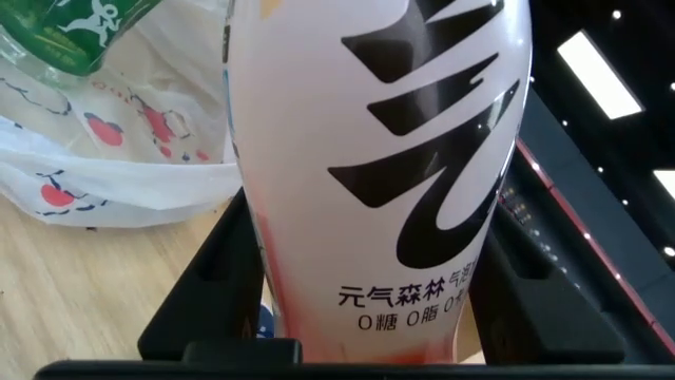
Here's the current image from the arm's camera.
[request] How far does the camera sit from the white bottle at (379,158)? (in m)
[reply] approx. 0.058 m
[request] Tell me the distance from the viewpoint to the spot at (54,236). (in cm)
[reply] approx. 18.9 cm
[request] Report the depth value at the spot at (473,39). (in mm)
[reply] approx. 54 mm
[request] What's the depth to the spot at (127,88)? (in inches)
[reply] approx. 13.2 in
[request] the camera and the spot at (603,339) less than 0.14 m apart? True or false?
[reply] true
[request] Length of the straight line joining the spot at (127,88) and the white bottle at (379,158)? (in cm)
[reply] approx. 36.3 cm
